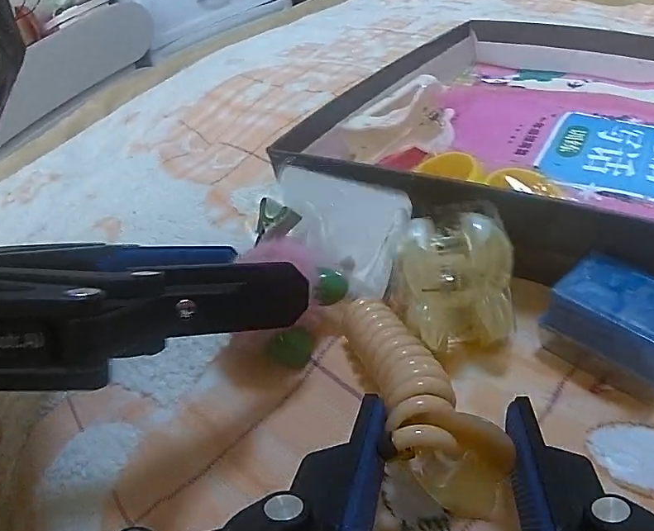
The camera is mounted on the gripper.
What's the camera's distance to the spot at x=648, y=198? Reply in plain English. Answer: Estimated at 19.0cm.
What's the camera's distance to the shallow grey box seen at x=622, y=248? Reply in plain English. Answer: Estimated at 14.1cm.
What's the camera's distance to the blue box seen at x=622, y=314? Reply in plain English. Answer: Estimated at 12.4cm.
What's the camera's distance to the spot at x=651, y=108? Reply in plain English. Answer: Estimated at 25.7cm.
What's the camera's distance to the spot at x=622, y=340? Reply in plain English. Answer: Estimated at 12.2cm.
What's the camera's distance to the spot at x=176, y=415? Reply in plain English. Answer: Estimated at 16.2cm.
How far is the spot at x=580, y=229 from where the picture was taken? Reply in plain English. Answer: Roughly 14.7cm from the viewpoint.
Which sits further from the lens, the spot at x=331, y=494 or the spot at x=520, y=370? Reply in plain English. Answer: That would be the spot at x=520, y=370.
